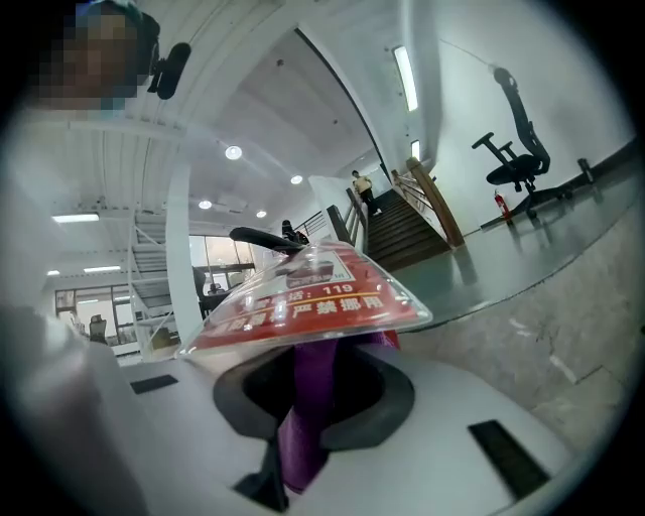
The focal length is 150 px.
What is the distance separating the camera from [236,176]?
5058mm

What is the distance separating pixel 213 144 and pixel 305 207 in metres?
4.885

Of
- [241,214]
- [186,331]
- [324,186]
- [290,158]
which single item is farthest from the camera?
[241,214]

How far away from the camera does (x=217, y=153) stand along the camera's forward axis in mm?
3893

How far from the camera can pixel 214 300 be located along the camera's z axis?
60.80 inches

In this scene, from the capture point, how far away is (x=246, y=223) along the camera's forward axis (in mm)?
7637

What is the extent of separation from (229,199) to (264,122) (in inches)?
136.88

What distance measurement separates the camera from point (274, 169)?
5.566 metres

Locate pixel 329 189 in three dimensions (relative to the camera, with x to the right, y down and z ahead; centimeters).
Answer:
(19.3, -143.7, 292.3)

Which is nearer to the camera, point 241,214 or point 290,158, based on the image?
point 290,158

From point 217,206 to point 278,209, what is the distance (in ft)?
10.175

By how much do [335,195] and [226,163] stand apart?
4367 millimetres

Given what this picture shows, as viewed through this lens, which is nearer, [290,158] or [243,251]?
[290,158]

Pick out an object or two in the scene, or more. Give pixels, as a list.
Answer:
- red tag (301, 297)

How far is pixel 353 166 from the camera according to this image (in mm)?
6368

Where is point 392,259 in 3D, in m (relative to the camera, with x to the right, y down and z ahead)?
(1.036, -0.014, 2.035)

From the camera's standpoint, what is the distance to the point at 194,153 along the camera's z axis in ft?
11.278

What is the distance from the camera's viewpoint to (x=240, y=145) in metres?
4.057
